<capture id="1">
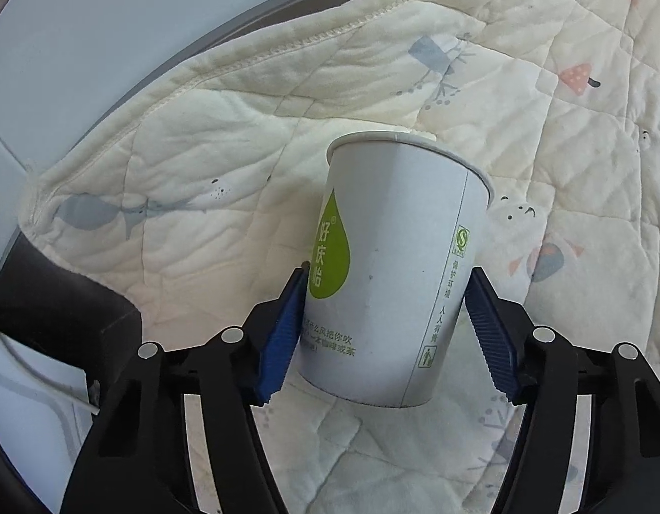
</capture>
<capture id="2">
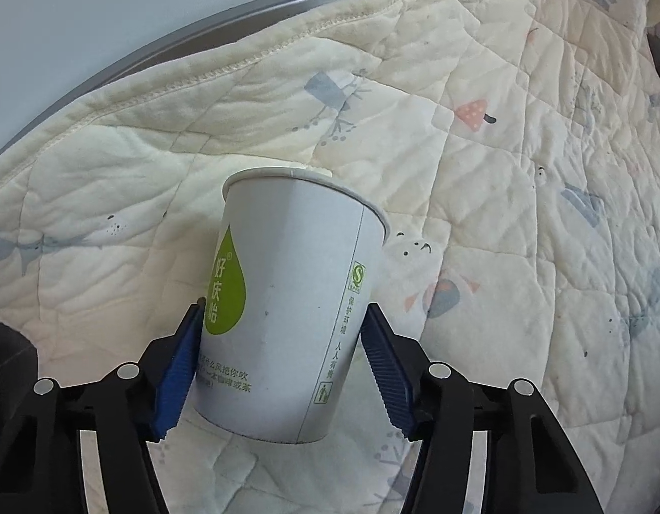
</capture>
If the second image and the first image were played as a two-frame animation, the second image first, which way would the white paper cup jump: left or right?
Right
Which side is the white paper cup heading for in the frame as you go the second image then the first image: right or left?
Right
